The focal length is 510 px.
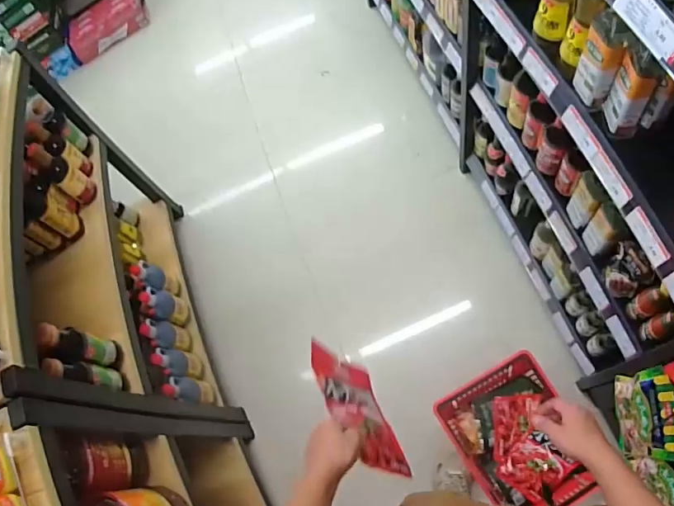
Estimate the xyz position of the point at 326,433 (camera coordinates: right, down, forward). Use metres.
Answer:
(-0.023, 0.256, 0.700)

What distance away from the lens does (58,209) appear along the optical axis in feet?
3.338

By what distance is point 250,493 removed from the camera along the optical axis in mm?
1237

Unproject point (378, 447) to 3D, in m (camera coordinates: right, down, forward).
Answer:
(0.057, 0.318, 0.792)

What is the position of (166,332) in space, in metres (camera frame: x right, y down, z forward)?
(-0.469, 0.214, 1.324)

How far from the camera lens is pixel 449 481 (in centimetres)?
122.3

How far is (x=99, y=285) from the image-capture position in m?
1.064

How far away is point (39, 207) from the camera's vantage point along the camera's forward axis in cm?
102.9

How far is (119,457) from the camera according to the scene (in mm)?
838

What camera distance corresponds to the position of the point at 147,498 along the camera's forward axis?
79.1 cm

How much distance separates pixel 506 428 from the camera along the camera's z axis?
1.177m

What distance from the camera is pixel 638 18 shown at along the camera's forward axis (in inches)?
18.26
